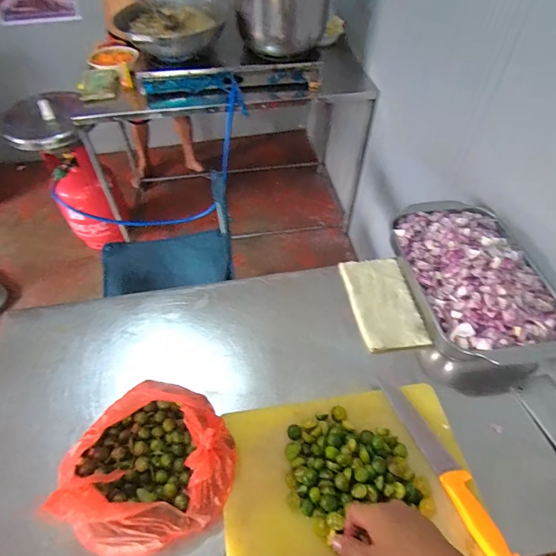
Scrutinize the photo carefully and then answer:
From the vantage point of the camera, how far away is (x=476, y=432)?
795 mm

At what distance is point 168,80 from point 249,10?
0.375 meters

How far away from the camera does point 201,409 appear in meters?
0.672

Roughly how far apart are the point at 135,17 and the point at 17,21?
947mm

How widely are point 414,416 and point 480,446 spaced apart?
0.678 ft

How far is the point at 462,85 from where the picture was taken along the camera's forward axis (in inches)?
39.13

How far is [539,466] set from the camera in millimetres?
698

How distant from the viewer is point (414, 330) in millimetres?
819

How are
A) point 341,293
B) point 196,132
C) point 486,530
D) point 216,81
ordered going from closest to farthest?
point 486,530 < point 341,293 < point 216,81 < point 196,132

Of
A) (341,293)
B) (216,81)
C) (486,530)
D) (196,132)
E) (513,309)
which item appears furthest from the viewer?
(196,132)

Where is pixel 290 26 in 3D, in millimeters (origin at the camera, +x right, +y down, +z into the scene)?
(44, -883, 1330)

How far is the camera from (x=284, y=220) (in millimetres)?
1960

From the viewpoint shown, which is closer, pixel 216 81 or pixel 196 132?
pixel 216 81

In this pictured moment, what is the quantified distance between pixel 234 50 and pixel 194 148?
1074mm

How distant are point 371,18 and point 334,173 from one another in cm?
86.5

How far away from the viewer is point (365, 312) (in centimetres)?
84.8

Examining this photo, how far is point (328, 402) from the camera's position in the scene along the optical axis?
723 mm

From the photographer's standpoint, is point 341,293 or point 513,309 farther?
point 341,293

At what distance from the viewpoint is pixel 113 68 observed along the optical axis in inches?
56.83

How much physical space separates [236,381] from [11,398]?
1.485 feet

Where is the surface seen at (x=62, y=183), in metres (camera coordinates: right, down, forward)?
(-0.960, -0.419, 1.675)

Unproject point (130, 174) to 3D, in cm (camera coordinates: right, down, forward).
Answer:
(-88.7, -62.5, 227.3)

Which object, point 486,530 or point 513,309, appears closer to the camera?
point 486,530
